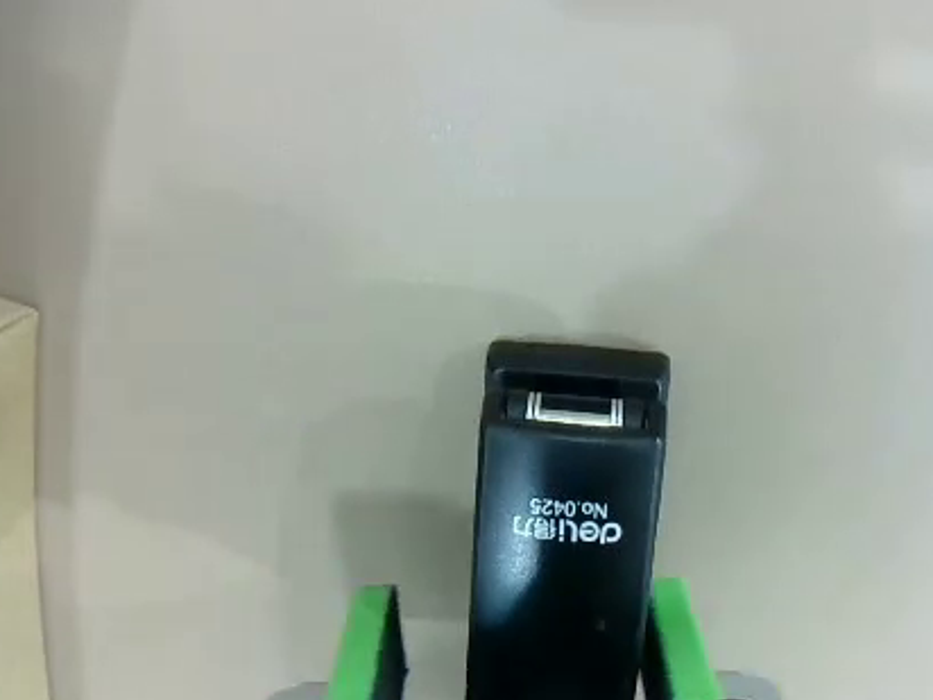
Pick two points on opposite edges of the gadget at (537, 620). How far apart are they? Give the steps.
Real size ≈ 2.7 cm
Endpoints: (469, 616), (645, 628)
Size in the image = √((645 − 469)² + (628 − 616)²) = 176 px
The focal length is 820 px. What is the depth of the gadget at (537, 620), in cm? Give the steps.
Distance from the camera = focal length × real size ÷ size in the image = 820 × 2.7 ÷ 176 = 12.6 cm
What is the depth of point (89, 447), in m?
0.166
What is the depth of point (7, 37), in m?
0.129
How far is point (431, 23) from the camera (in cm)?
12.4
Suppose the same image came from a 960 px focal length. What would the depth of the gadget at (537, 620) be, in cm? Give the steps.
Distance from the camera = focal length × real size ÷ size in the image = 960 × 2.7 ÷ 176 = 14.7 cm
